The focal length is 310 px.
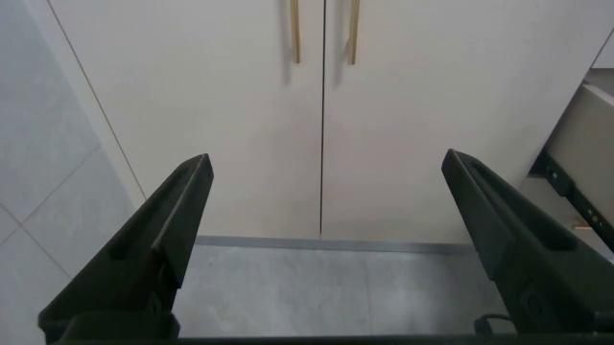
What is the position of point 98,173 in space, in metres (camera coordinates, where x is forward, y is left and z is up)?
(0.584, 0.399, 0.007)

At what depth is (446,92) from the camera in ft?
1.601

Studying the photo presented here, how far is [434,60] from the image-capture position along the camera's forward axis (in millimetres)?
455

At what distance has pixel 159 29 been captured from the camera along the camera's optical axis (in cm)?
43.7

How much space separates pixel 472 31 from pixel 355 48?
6.41 inches

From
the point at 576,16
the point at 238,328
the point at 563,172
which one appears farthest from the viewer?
the point at 238,328

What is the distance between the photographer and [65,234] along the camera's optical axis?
51.2cm

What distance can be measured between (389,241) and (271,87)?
488 mm

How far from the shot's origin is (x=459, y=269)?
823 millimetres

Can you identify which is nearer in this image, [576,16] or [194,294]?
[576,16]

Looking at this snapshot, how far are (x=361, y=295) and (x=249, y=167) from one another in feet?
1.418

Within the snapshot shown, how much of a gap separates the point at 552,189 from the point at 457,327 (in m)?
0.366

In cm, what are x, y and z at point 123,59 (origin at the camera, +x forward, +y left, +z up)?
(46.8, 28.2, 18.1)

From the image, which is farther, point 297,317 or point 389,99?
point 297,317

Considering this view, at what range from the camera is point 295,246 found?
2.886 ft

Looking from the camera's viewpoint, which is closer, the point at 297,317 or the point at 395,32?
the point at 395,32

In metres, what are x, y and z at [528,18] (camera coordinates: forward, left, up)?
(0.410, -0.299, 0.215)

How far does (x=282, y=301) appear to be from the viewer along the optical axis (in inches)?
30.00

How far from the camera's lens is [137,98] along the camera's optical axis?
513 millimetres

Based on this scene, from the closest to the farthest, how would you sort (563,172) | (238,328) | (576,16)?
(576,16), (563,172), (238,328)

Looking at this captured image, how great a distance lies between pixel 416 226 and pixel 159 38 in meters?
0.636

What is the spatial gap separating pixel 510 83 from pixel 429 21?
0.173 metres

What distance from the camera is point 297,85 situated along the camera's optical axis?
48.9cm
